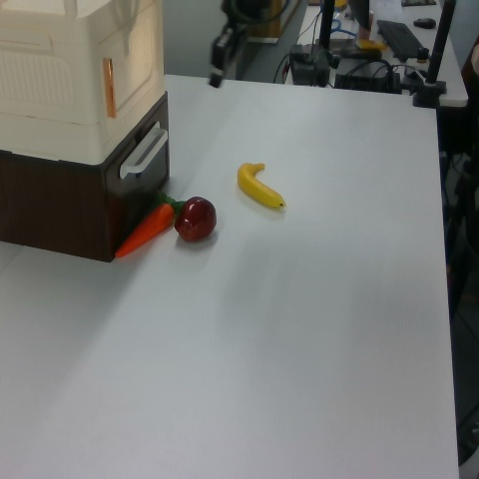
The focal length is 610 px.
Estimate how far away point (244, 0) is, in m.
0.96
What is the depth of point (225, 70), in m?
1.06
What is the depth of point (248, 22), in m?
0.98
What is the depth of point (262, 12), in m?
0.98
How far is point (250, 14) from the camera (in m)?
0.98
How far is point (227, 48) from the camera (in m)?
0.99
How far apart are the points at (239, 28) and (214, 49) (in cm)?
5.2
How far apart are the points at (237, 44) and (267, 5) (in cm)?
7.8
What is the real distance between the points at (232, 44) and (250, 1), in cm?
7.7
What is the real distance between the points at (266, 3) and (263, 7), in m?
0.007
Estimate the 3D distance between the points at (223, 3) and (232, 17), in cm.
3.2
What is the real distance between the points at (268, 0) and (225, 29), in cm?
8.1
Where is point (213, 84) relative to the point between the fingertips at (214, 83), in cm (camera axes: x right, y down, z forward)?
-0.2, 0.3, -0.6
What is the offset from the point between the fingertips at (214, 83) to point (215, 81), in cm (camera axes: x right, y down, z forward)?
0.0, 0.1, -1.8
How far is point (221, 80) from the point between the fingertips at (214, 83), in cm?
1.9
